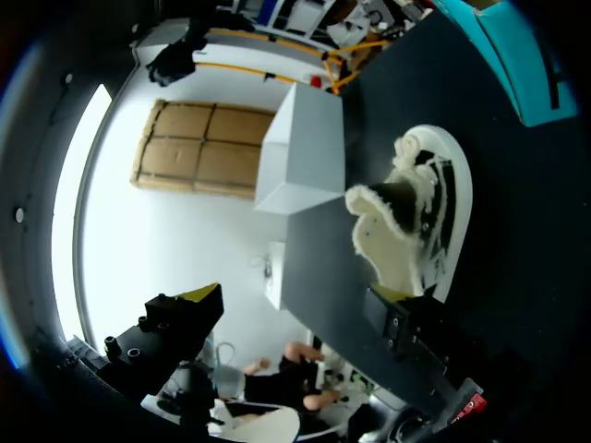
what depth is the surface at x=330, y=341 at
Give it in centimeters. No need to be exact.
around 39 cm
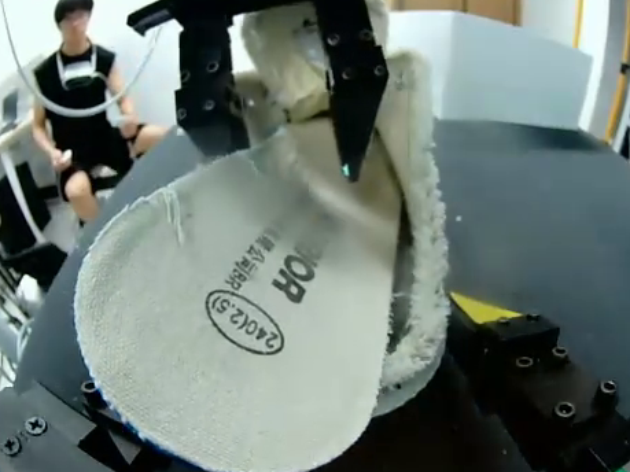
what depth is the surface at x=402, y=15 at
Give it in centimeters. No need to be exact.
around 36 cm
